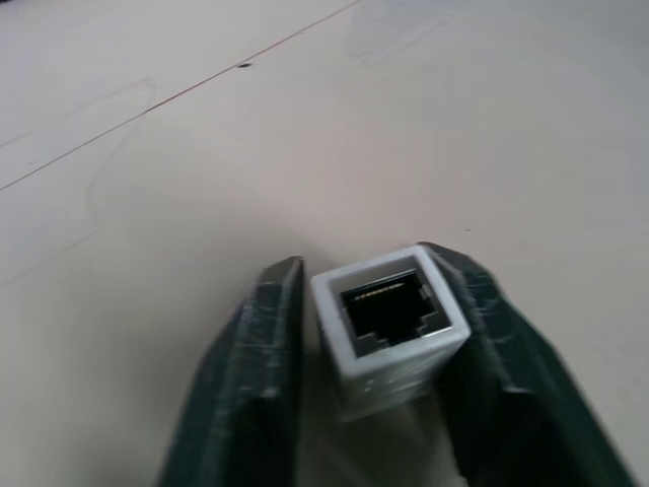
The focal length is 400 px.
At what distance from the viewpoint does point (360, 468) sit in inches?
3.00

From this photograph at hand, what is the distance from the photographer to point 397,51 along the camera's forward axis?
16.9 centimetres

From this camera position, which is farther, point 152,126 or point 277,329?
point 152,126

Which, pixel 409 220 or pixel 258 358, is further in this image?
pixel 409 220

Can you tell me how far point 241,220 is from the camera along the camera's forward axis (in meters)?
0.119

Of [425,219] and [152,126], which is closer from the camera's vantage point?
[425,219]

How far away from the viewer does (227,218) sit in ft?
0.394

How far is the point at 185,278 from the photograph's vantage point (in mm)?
107

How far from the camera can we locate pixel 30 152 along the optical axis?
0.489 ft

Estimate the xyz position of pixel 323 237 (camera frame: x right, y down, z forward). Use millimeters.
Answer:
(0, -2, 111)

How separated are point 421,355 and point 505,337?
1.4 cm

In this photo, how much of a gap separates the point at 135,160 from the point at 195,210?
3.9 cm

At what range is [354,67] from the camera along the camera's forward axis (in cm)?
16.4

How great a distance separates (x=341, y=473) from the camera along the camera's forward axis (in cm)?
7.6

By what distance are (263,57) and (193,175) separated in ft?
0.239

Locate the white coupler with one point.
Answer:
(391, 331)

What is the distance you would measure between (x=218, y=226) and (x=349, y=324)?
0.201ft

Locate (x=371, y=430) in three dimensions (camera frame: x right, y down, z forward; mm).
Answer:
(9, 37, 80)
